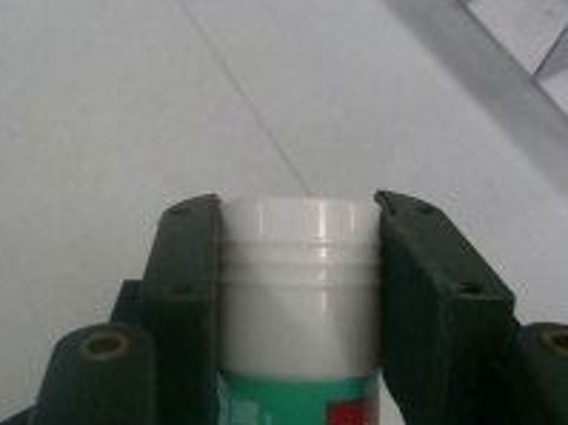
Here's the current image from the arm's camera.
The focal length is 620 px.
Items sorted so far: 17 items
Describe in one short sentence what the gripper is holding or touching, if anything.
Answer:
The gripper is holding a white cylindrical container with a green and red label.
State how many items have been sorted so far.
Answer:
17 items
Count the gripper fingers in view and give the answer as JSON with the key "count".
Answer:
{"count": 2}
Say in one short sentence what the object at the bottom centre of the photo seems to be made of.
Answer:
It seems to be made of plastic.
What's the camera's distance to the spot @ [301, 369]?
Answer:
The photo places the spot @ [301, 369] at a depth of 2.9 inches.
